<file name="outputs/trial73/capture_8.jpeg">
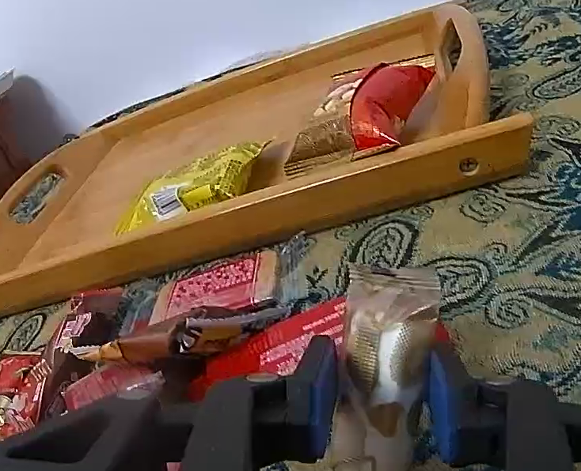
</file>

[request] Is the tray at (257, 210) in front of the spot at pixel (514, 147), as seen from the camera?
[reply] No.
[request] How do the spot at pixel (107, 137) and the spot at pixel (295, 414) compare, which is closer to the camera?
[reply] It's the spot at pixel (295, 414).
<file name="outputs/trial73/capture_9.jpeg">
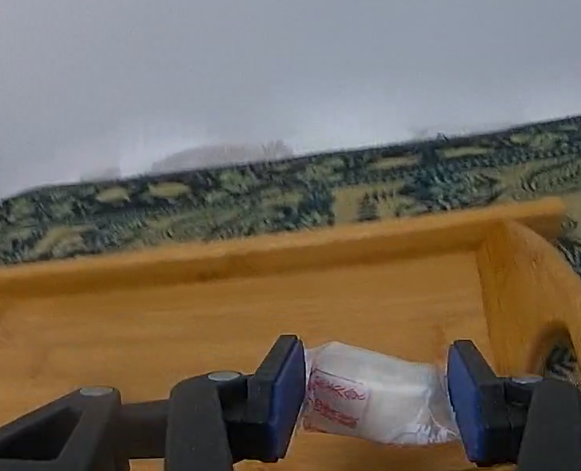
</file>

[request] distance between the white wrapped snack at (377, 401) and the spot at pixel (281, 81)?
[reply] I get 37.6 centimetres.
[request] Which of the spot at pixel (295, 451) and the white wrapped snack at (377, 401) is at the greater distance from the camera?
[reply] The spot at pixel (295, 451) is more distant.
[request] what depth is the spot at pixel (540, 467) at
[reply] The camera is 6.5 centimetres from the spot at pixel (540, 467).
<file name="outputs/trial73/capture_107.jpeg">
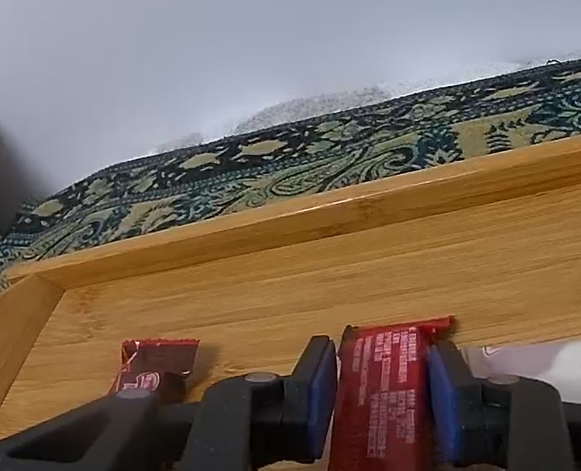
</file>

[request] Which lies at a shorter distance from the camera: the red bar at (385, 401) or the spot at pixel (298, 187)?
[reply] The red bar at (385, 401) is closest.
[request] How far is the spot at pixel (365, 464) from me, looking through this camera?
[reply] That's 14.3 centimetres.
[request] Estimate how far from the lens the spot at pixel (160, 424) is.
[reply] The depth is 9.3 centimetres.
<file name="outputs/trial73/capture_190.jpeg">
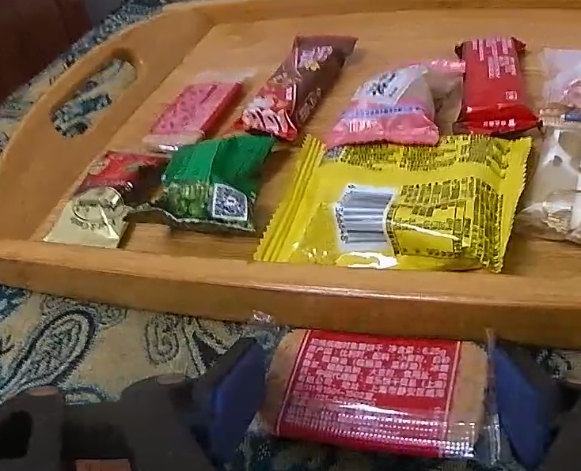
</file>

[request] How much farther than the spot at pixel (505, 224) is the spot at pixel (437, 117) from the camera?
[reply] Depth difference is 5.2 centimetres.
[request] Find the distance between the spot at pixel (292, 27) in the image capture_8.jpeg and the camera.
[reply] It's about 69.0 centimetres away.
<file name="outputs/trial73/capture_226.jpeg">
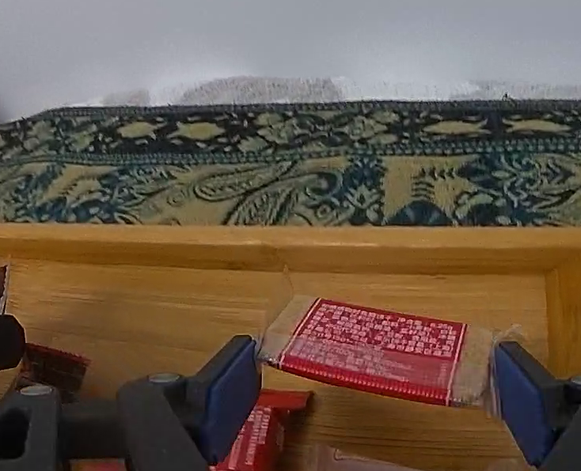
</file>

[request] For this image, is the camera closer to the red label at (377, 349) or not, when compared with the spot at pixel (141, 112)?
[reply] Yes.
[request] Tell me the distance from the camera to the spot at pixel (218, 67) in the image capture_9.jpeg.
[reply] 47.3 centimetres.
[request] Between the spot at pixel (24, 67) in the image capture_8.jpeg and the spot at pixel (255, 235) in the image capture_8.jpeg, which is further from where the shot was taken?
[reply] That would be the spot at pixel (24, 67) in the image capture_8.jpeg.
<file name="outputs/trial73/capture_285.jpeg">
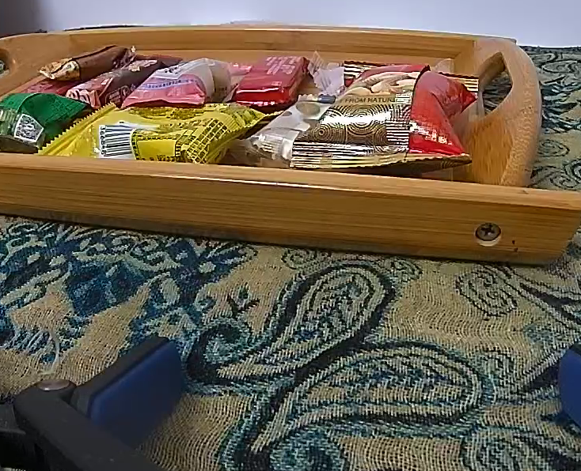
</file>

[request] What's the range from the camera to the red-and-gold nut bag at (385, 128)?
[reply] The camera is 20.7 centimetres from the red-and-gold nut bag at (385, 128).
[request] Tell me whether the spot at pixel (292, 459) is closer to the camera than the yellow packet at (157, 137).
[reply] Yes.
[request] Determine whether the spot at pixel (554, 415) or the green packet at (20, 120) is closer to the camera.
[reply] The spot at pixel (554, 415) is nearer the lens.
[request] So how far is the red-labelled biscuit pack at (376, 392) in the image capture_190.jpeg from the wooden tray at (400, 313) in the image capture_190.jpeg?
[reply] Somewhere around 2.4 centimetres.
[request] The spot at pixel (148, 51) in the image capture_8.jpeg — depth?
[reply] The spot at pixel (148, 51) in the image capture_8.jpeg sits about 73.6 centimetres away.
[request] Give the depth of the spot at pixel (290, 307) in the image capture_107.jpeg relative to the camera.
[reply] Approximately 23.1 centimetres.
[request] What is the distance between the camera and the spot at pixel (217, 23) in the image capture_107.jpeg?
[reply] Estimated at 44.5 centimetres.
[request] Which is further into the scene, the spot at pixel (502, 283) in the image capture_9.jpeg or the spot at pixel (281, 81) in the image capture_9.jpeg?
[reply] The spot at pixel (281, 81) in the image capture_9.jpeg, by depth.
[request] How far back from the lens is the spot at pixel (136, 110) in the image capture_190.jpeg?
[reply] The depth is 33.3 centimetres.
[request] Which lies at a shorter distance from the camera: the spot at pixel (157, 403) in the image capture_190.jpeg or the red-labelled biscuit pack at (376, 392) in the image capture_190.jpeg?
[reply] The spot at pixel (157, 403) in the image capture_190.jpeg is the nearer one.
